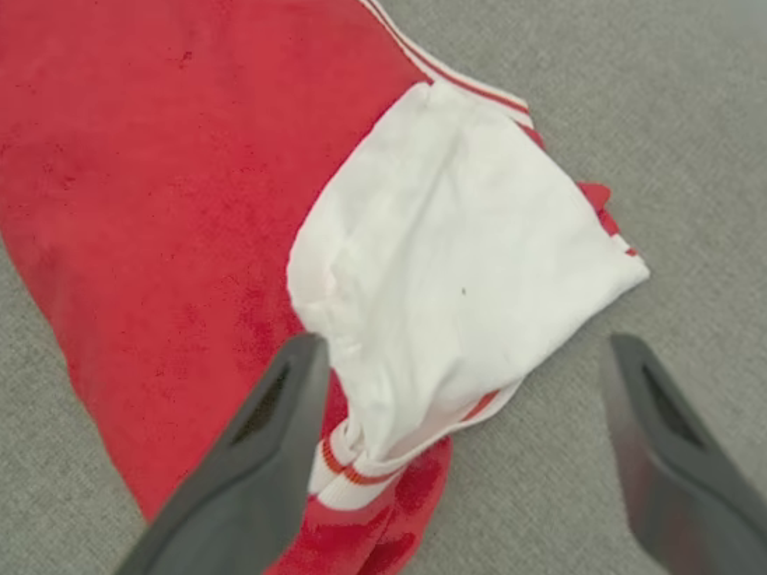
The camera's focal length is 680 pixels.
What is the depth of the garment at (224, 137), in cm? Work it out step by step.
True span ≈ 15.8 cm
Opposite edges: (24, 278), (391, 21)
Span in the image = √((391 - 24)² + (278 - 21)²) = 448 px
Depth = focal length × true span / span in the image = 680 × 15.8 / 448 = 24.0 cm
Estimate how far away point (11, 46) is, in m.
0.22
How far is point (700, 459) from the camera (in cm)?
8.1
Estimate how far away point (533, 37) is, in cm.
30.6
